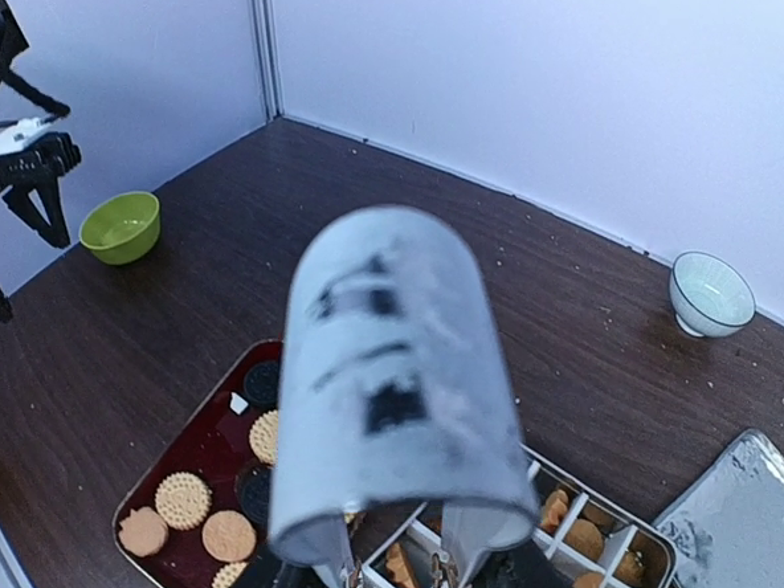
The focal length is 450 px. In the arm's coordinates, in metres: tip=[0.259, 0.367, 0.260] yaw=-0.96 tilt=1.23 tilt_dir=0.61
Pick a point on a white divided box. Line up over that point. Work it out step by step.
White divided box: pixel (415, 537)
Spot straight below the gripper: (398, 517)
Error right in the image ≈ 0.012 m
Error up in the image ≈ 0.044 m (measured in the arm's xy plane; from this camera angle, the point appears below the landing spot)
Image right, in the arm's axes = (cos(yaw), sin(yaw)) = (cos(-0.96), sin(-0.96)) = (0.574, -0.819)
Image up, in the arm's axes = (-sin(yaw), cos(yaw)) = (0.819, 0.574)
Move = error right × image right + error up × image up = 0.012 × (0.574, -0.819) + 0.044 × (0.819, 0.574) = (0.043, 0.015) m
Goal = tip + move = (0.259, 0.367) + (0.043, 0.015) = (0.302, 0.382) m
Distance to move = √(0.043² + 0.015²) = 0.046 m
Already lined up (within 0.02 m)? 0.046 ≥ 0.02, so no
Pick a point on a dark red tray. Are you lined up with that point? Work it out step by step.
Dark red tray: pixel (212, 448)
Spot straight below the gripper: (398, 517)
Error right in the image ≈ -0.155 m
Error up in the image ≈ 0.121 m
Image right, in the arm's axes = (cos(yaw), sin(yaw)) = (cos(-0.96), sin(-0.96)) = (0.574, -0.819)
Image up, in the arm's axes = (-sin(yaw), cos(yaw)) = (0.819, 0.574)
Move = error right × image right + error up × image up = -0.155 × (0.574, -0.819) + 0.121 × (0.819, 0.574) = (0.010, 0.196) m
Goal = tip + move = (0.259, 0.367) + (0.010, 0.196) = (0.269, 0.563) m
Distance to move = √(0.010² + 0.196²) = 0.196 m
Lined up (within 0.02 m)? 0.196 ≥ 0.02, so no
